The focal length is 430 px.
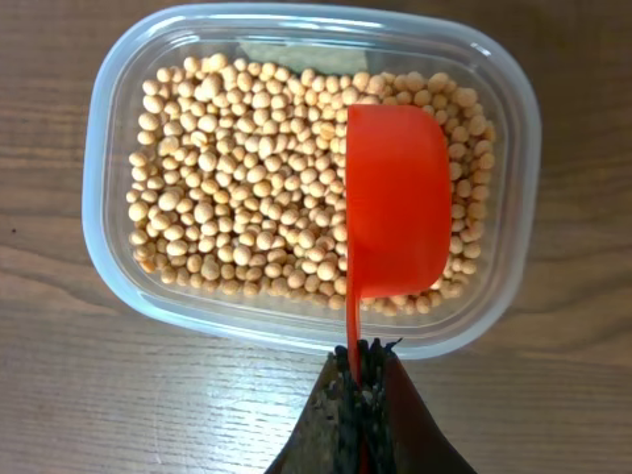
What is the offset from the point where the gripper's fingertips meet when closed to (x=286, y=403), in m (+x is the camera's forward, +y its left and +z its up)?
(0.138, 0.023, -0.056)

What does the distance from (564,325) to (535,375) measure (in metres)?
0.029

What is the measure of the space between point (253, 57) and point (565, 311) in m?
0.187

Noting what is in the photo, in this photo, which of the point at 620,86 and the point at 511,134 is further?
the point at 620,86

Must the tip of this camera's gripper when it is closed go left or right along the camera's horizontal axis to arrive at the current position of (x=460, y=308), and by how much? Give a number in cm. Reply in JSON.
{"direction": "right", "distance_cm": 4.5}

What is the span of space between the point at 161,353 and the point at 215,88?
15.0 centimetres

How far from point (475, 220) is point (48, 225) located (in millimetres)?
231

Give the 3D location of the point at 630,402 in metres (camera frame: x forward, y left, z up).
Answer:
(0.200, -0.157, -0.083)

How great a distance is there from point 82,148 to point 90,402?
14.4 centimetres

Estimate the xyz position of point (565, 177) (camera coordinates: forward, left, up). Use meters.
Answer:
(0.200, -0.123, 0.029)

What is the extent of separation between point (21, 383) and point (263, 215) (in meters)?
0.198

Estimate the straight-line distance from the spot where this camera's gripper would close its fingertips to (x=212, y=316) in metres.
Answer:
0.079

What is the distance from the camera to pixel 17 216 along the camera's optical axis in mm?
255

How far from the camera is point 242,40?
161 millimetres

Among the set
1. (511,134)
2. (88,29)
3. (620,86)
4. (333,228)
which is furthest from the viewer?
(88,29)

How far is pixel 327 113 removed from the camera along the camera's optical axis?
16.8 centimetres

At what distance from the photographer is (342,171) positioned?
0.166 m

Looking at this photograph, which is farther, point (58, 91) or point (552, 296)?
point (58, 91)

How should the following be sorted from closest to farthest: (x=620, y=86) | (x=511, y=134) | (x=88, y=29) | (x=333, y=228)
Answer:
(x=511, y=134) → (x=333, y=228) → (x=620, y=86) → (x=88, y=29)

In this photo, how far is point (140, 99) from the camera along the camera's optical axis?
169 mm

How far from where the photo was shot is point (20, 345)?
260 mm

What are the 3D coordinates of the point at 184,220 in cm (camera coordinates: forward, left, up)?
(17.4, 5.2, 0.7)

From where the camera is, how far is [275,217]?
0.172 meters

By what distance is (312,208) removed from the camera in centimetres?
17.0

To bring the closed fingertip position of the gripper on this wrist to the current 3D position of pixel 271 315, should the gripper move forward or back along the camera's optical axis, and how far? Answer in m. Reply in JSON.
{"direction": "forward", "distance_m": 0.070}

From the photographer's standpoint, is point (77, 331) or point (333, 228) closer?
point (333, 228)

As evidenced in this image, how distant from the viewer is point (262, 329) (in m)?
0.160
